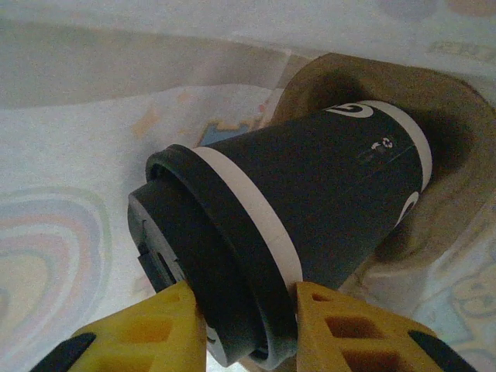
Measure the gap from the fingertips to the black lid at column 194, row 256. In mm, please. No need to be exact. 23 mm
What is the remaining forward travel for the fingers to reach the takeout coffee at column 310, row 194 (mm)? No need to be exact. 22 mm
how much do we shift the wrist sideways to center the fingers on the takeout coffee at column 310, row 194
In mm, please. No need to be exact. Right by 20 mm
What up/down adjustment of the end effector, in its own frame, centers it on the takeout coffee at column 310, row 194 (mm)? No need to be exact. Up by 25 mm
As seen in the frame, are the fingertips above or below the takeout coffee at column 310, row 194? Below
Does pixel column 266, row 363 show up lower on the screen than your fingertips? Yes
